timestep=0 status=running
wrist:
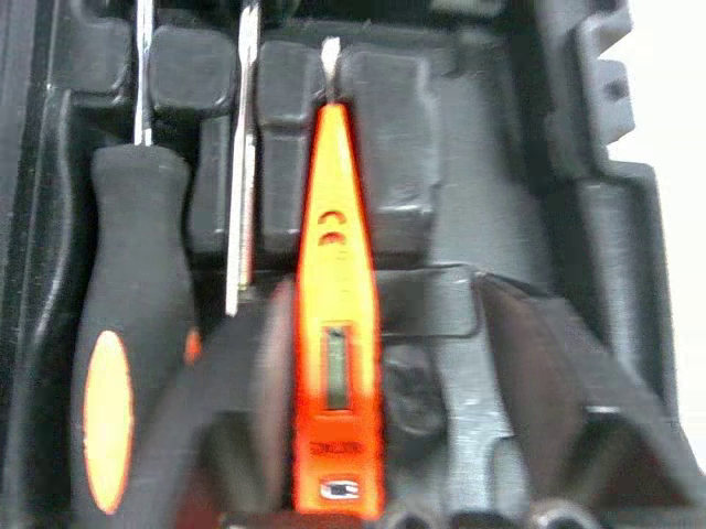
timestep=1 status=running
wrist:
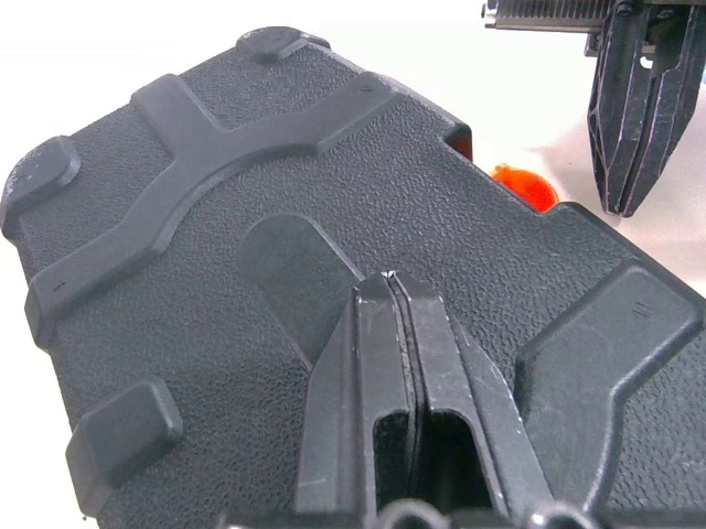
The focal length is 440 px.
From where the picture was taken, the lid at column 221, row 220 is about thirteen centimetres away.
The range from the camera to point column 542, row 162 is seventeen centimetres.
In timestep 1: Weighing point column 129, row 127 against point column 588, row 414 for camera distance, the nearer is point column 588, row 414.
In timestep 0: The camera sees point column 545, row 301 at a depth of nine centimetres.
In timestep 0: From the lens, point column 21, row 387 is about eight centimetres away.
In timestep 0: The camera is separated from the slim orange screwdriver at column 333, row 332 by nine centimetres.
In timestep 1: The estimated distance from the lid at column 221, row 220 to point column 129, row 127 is seven centimetres.
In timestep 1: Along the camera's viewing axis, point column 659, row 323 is nine centimetres out.
